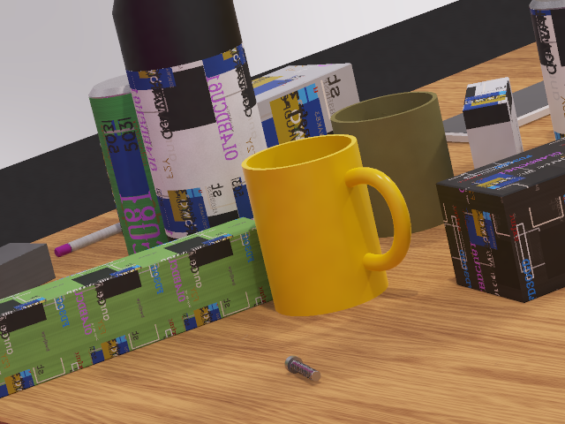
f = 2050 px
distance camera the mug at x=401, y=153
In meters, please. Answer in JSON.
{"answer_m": 1.328}
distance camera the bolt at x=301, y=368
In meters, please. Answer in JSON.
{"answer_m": 1.102}
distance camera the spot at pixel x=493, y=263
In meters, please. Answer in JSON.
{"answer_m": 1.161}
